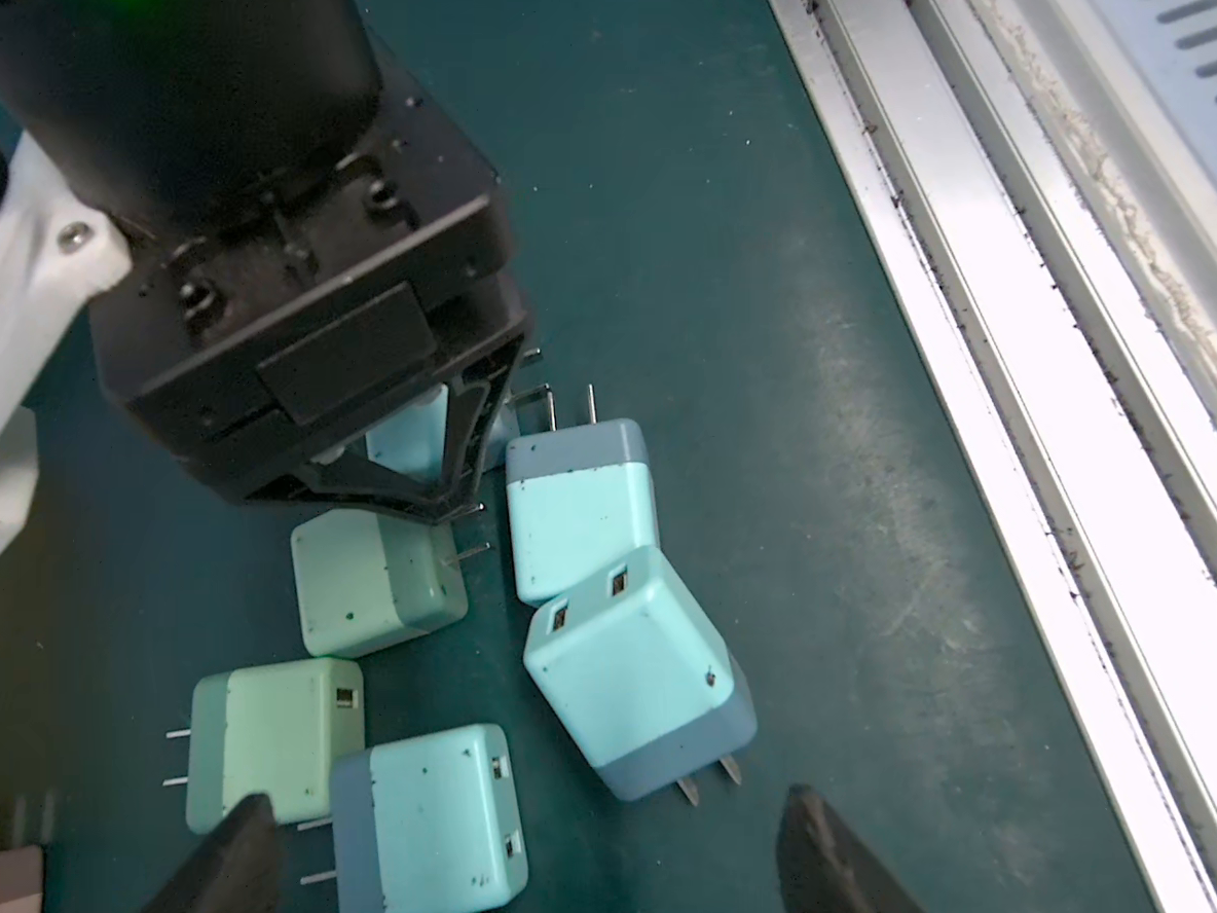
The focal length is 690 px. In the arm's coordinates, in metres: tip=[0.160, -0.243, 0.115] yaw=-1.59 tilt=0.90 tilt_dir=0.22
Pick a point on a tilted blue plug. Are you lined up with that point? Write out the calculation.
Tilted blue plug: pixel (632, 666)
Spot straight below the gripper: (622, 747)
Gap right in the image ≈ 0.004 m
Gap up in the image ≈ 0.016 m
Image right, in the arm's axes = (cos(yaw), sin(yaw)) = (cos(-1.59), sin(-1.59)) = (-0.019, -1.000)
Image up, in the arm's axes = (-sin(yaw), cos(yaw)) = (1.000, -0.019)
Move = gap right · image right + gap up · image up = 0.004 · (-0.019, -1.000) + 0.016 · (1.000, -0.019) = (0.016, -0.004) m
Goal = tip + move = (0.160, -0.243) + (0.016, -0.004) = (0.176, -0.247) m
Length of the move = √(0.016² + (-0.004)²) = 0.016 m
Lined up (within 0.02 m)? 0.016 < 0.02, so yes
